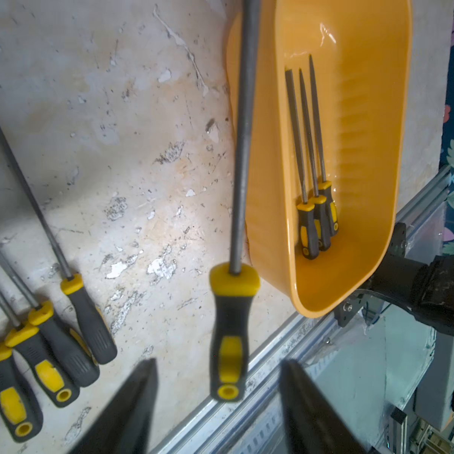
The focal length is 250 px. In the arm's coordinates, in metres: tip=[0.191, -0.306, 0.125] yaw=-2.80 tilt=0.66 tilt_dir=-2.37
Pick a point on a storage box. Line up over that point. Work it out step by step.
Storage box: at (362, 157)
Spot straight below the gripper: (216, 362)
Offset right in the picture ≈ 0.232 m
Offset up in the picture ≈ 0.082 m
Picture right, in the arm's axes = (cos(yaw), sin(yaw)) = (cos(-2.80), sin(-2.80)) = (-0.942, -0.335)
Picture up, in the arm's axes = (-sin(yaw), cos(yaw)) = (0.335, -0.942)
Move = offset right × picture right + offset up × picture up = 0.232 × (-0.942, -0.335) + 0.082 × (0.335, -0.942) = (-0.191, -0.155) m
Target = tip + move = (0.191, -0.306) + (-0.191, -0.155) = (0.000, -0.461) m
Distance to move = √((-0.191)² + (-0.155)²) = 0.246 m
Lined up before moving (within 0.02 m)? 0.246 ≥ 0.02, so no
